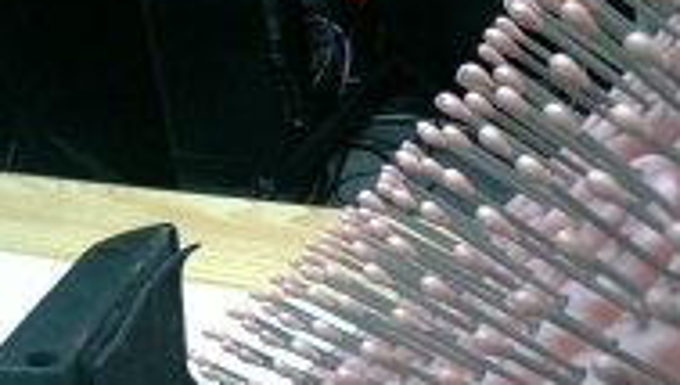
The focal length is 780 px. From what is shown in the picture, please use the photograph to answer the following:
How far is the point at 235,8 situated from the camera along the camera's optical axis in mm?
1446

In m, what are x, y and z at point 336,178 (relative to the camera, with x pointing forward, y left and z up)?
(1.788, 0.007, 0.029)

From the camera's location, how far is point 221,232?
420mm

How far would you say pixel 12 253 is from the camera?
1.403 feet

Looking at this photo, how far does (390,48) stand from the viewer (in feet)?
6.501

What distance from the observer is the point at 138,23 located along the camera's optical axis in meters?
1.297

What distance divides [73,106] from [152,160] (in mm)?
181

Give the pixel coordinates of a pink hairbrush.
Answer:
(667, 314)

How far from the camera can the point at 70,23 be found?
136.6 cm

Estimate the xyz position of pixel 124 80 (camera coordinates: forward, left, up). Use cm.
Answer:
(137.6, 37.1, 18.9)

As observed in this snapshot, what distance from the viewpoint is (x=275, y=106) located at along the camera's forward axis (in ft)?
5.250

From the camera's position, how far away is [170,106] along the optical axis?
1372 millimetres
